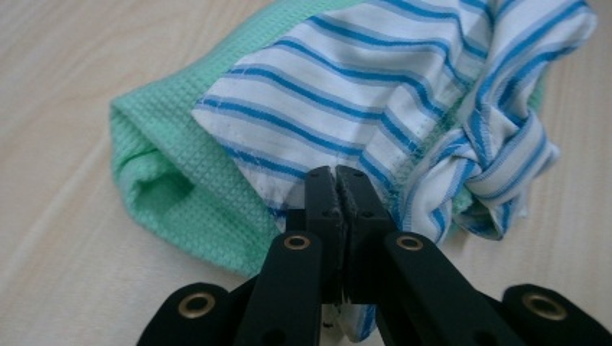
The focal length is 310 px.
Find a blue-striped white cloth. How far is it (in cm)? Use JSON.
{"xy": [387, 91], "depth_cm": 10.0}
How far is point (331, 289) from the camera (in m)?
0.08
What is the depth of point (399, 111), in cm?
9.7
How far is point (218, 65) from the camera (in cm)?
9.8
